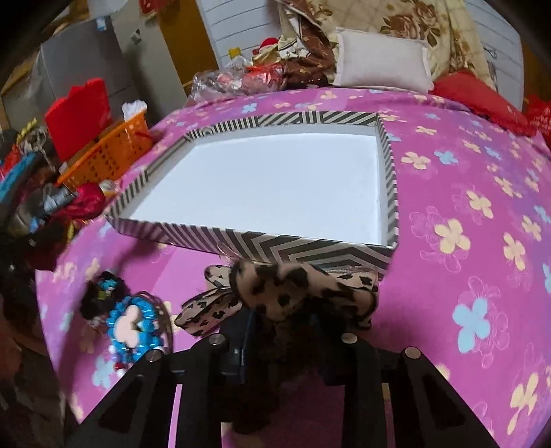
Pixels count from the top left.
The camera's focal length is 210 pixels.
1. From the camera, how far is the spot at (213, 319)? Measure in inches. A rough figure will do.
5 in
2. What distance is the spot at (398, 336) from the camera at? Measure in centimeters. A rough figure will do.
10 cm
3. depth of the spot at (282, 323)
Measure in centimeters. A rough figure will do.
10 cm
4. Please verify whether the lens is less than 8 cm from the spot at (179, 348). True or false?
False
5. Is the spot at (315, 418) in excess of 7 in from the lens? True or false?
False
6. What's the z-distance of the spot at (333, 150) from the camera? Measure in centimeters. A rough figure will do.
24 cm
